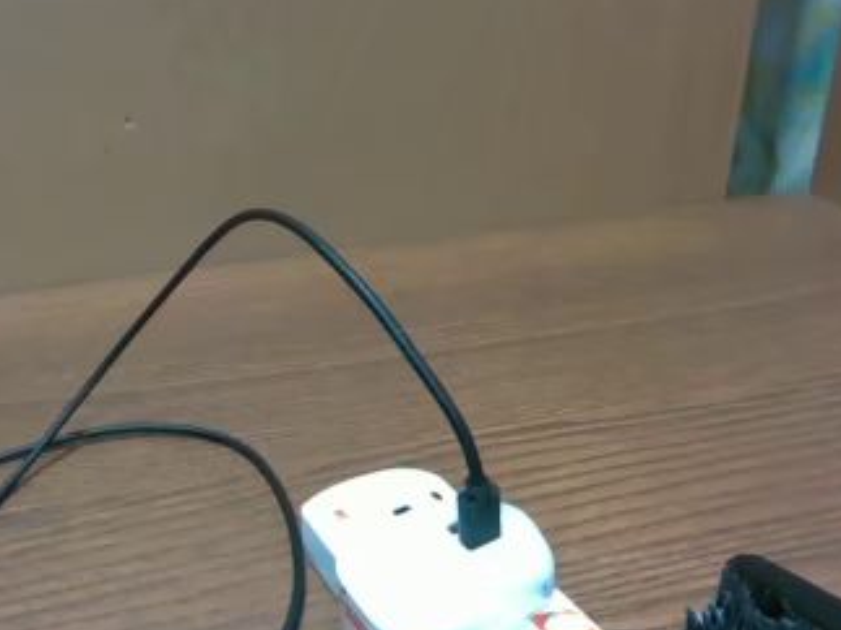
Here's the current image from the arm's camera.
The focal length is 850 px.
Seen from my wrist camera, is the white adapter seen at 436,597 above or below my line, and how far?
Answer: 12.8 cm down
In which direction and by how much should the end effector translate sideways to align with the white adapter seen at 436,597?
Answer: 4.0 cm right
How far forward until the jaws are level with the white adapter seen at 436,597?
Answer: about 12.9 cm
